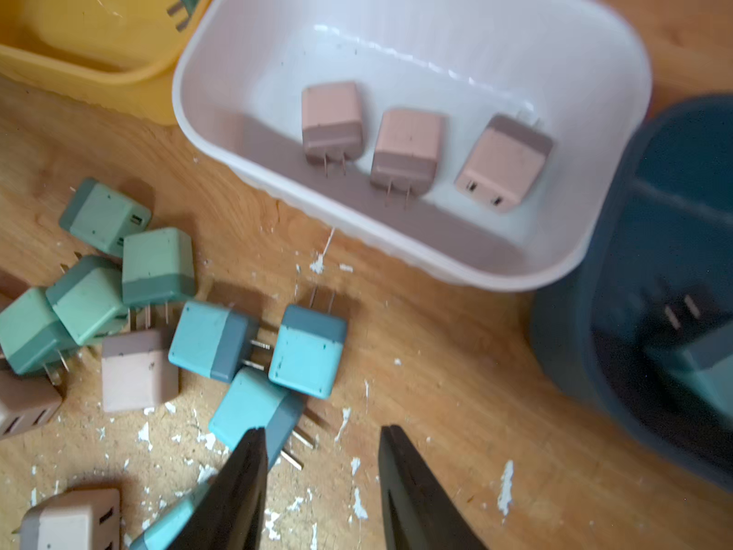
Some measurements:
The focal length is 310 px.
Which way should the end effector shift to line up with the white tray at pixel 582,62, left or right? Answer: right
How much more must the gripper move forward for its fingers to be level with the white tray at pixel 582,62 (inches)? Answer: 6.0in
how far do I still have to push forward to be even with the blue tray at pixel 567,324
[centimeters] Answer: 5.6cm
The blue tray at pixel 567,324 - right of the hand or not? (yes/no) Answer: yes
